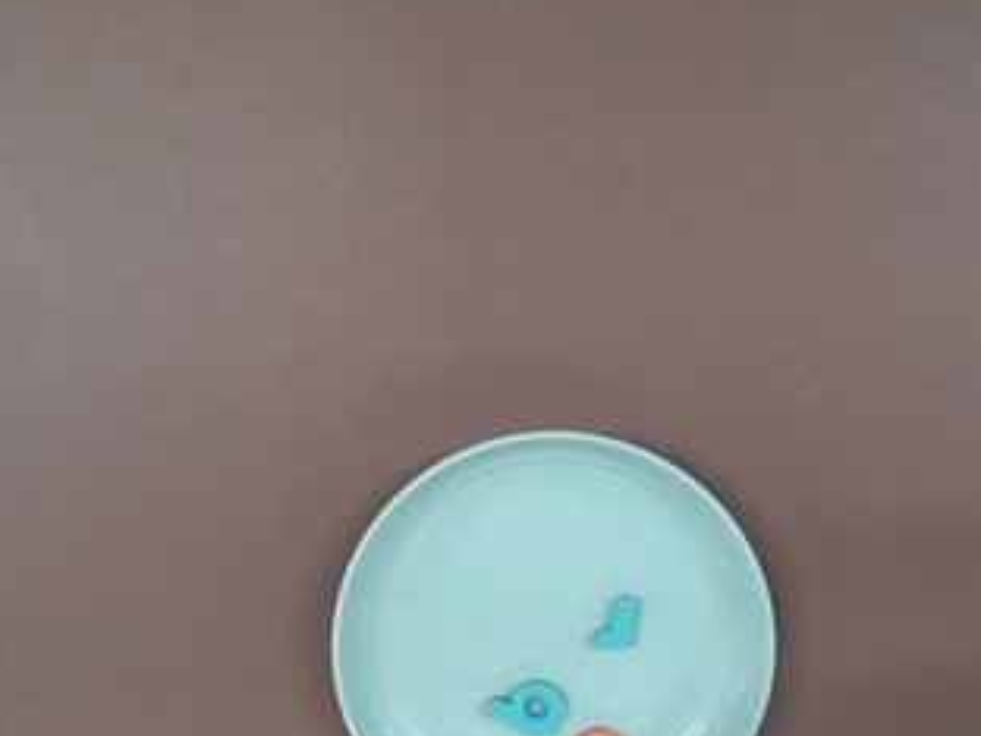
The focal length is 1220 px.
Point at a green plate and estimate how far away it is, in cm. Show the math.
Location: (554, 592)
Edge pixels: (334, 646), (775, 646)
Size in pixels = 775 - 334 = 441 px
Physical size ≈ 19.7 cm
Distance = focal length · physical size / size in pixels = 1220 · 19.7 / 441 = 54.5 cm
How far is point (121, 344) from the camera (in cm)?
54.8
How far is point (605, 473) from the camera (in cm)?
54.9
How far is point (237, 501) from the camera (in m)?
0.559
